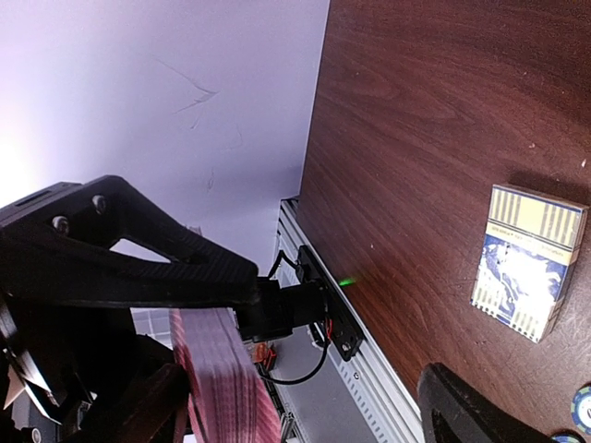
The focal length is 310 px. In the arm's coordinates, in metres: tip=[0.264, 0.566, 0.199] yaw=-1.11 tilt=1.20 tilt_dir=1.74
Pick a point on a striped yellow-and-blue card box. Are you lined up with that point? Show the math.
Striped yellow-and-blue card box: pixel (534, 228)
Spot straight below the gripper: (541, 289)
Error right in the picture ≈ -0.012 m
Error up in the picture ≈ 0.037 m
Picture right, in the arm's axes = (cos(yaw), sin(yaw)) = (cos(-1.11), sin(-1.11)) = (0.445, -0.896)
Picture up, in the arm's axes = (-sin(yaw), cos(yaw)) = (0.896, 0.445)
Move = error right × picture right + error up × picture up = -0.012 × (0.445, -0.896) + 0.037 × (0.896, 0.445) = (0.028, 0.027) m
New position = tip + move = (0.264, 0.566) + (0.028, 0.027) = (0.292, 0.593) m
Length of the move = √(0.028² + 0.027²) = 0.039 m
Lined up (within 0.02 m)? 0.039 ≥ 0.02, so no
